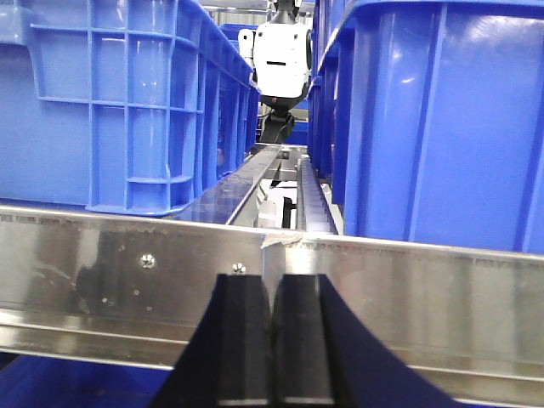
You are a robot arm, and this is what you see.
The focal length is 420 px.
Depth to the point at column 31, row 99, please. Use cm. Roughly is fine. Approx. 30 centimeters
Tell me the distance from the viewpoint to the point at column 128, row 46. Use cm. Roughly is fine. Approx. 28 centimeters
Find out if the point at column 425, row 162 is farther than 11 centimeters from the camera Yes
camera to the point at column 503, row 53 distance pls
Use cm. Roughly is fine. Approx. 24 centimeters
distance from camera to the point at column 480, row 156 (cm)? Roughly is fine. Approx. 25 centimeters
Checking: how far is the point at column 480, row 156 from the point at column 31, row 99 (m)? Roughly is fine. Approx. 0.30 meters
